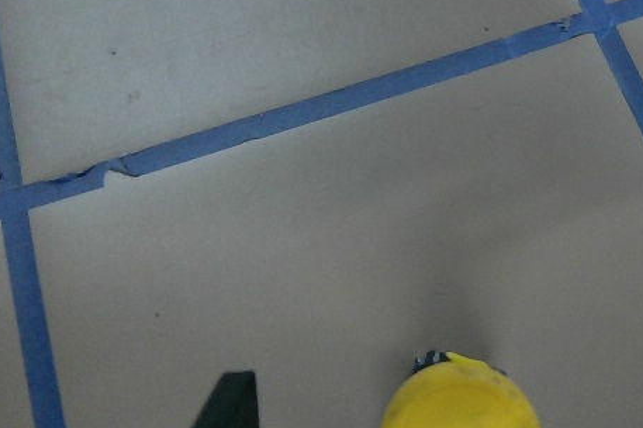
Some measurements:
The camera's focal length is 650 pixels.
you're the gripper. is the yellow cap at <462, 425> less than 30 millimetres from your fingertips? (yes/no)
Yes
